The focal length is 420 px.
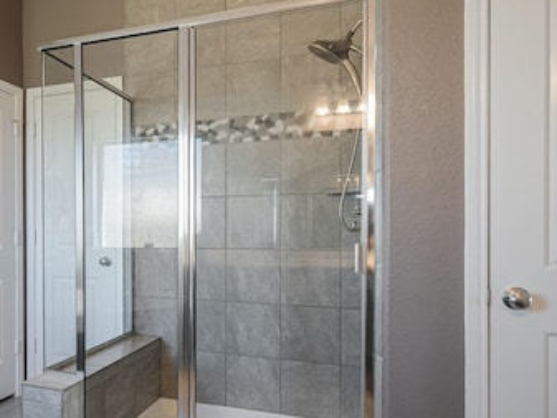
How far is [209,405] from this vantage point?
91.2 inches

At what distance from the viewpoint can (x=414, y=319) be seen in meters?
1.41

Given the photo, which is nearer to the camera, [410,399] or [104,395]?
[410,399]

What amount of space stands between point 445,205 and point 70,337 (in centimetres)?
193

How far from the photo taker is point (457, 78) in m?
1.41

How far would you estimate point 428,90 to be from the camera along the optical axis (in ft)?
4.68

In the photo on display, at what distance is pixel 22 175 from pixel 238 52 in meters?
1.78

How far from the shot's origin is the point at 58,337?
229 cm

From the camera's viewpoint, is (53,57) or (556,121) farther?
(53,57)

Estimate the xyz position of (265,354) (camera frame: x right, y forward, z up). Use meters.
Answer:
(-0.10, 2.46, -0.86)

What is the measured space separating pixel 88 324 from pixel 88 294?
15cm

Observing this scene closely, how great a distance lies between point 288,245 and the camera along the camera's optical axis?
2.41 metres

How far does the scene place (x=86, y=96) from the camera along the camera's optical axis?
2.05 meters

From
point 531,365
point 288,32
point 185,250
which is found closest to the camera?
point 531,365

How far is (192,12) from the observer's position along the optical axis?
2691mm

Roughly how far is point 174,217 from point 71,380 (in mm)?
886

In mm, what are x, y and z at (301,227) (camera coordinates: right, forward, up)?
(100, 2381, -105)

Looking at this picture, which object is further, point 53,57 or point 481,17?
point 53,57

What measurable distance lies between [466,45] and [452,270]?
673 mm

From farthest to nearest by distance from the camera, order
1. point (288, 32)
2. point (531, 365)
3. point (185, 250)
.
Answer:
point (288, 32) → point (185, 250) → point (531, 365)

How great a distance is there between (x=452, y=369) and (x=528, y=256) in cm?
40

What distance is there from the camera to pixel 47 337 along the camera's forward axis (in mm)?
2411

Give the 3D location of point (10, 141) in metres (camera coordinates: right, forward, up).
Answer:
(-1.90, 2.69, 0.48)
